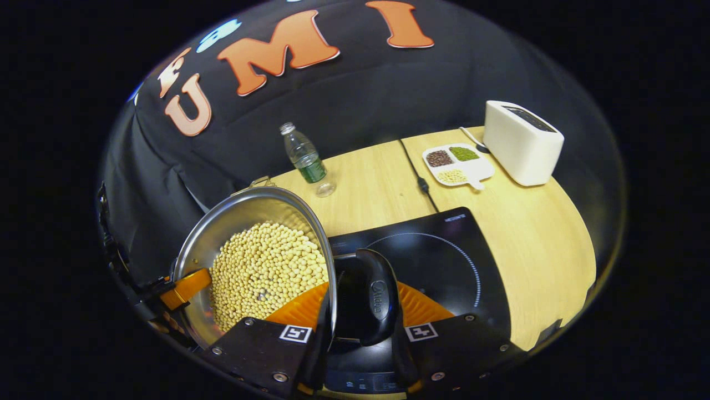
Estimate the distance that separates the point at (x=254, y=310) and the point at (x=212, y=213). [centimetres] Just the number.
15.1
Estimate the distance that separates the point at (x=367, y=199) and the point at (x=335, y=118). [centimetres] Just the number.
34.5
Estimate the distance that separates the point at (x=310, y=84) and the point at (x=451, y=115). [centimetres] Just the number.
43.9
